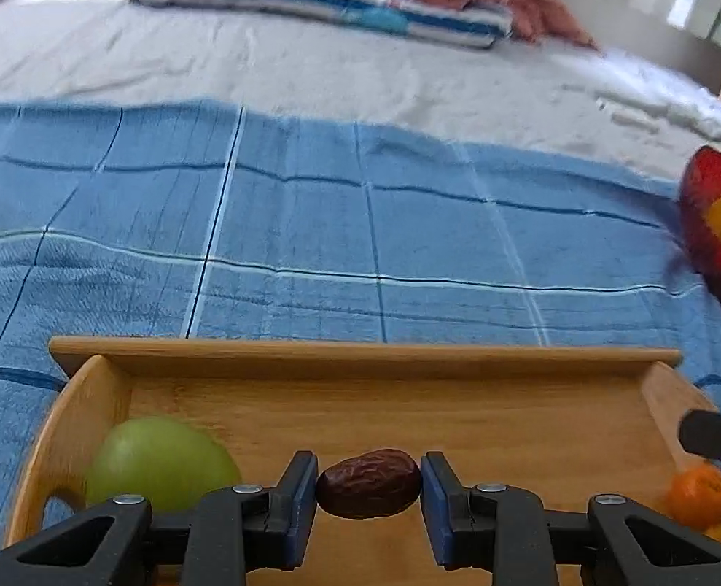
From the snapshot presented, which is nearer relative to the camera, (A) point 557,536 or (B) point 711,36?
(A) point 557,536

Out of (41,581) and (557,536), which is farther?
(557,536)

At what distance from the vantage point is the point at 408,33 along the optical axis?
2.923 feet

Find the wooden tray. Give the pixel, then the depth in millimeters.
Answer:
[361,357], 273 millimeters

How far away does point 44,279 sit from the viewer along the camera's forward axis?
0.29 metres

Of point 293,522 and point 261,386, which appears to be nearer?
point 293,522

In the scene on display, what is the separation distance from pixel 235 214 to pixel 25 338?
168 mm

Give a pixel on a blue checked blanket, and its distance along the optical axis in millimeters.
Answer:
[301, 223], 380 millimeters

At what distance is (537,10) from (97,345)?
1364mm

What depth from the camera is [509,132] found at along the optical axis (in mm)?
634

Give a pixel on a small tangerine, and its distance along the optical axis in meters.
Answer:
(698, 493), 0.230 meters

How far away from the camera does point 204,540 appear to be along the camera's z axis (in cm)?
7.7

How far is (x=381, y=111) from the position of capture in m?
0.59

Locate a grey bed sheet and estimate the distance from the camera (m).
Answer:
(119, 55), 0.634 m

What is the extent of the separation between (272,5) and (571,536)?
38.71 inches

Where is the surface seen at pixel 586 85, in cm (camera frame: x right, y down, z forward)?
(42.1, -39.9, 91.4)

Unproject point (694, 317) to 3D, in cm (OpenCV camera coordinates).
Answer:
(28.0, 1.6, 39.5)

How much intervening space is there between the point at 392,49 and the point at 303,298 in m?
0.63

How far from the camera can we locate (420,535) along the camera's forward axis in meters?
0.22

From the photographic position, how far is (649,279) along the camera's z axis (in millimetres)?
426

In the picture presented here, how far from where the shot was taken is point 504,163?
51.7 cm

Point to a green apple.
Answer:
(162, 467)
